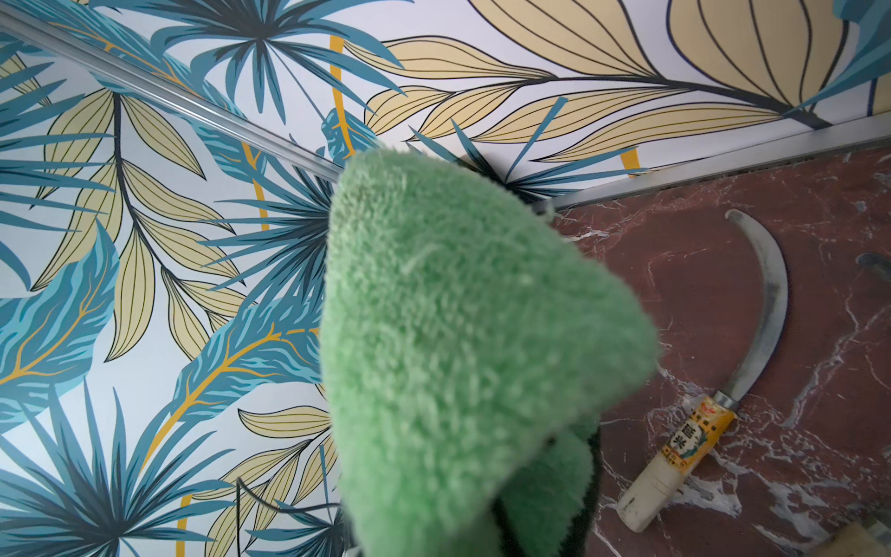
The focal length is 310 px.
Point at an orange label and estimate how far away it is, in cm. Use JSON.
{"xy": [697, 436], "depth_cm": 25.6}
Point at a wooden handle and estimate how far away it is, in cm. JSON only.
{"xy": [648, 495], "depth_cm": 27.0}
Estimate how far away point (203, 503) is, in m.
0.648
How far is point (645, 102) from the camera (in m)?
0.314
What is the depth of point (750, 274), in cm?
27.4
